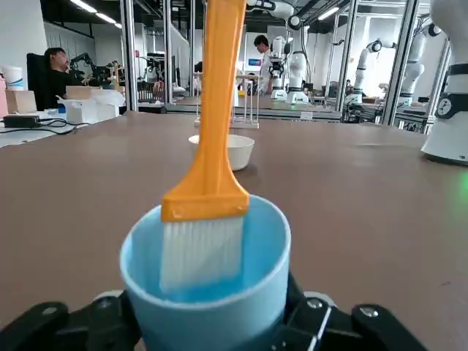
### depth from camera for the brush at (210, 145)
Approx. 0.109 meters

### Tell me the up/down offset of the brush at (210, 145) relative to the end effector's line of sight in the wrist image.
0.069 meters up

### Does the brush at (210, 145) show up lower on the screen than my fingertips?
No

